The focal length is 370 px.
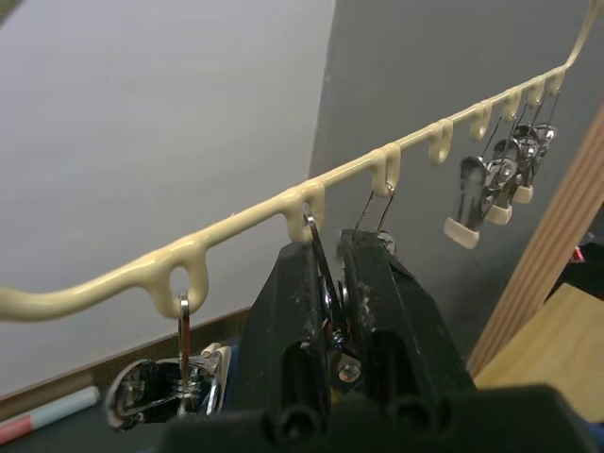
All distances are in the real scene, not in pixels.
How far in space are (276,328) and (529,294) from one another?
1.903 feet

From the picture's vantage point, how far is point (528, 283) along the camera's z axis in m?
0.54

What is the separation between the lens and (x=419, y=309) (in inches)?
2.80

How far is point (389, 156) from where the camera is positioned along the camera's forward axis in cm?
13.4

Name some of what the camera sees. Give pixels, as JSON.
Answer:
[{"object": "clip", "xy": [326, 283]}]

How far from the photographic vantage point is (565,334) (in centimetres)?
46.0

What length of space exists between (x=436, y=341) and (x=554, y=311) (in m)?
0.53

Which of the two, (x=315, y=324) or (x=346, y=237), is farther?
(x=346, y=237)

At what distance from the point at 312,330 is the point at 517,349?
17.76 inches

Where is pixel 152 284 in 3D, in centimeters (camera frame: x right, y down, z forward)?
(-3.5, 1.4, 8.4)

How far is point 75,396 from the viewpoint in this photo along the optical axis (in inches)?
34.14

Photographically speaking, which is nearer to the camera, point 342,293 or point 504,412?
point 504,412

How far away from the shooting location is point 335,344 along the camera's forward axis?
0.283 feet

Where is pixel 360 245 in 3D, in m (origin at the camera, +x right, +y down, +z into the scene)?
(0.013, 0.005, 0.088)

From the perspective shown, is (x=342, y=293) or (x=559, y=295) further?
(x=559, y=295)

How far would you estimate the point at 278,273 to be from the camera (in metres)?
0.09

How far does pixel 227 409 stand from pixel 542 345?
1.623 feet

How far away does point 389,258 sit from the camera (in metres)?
0.08
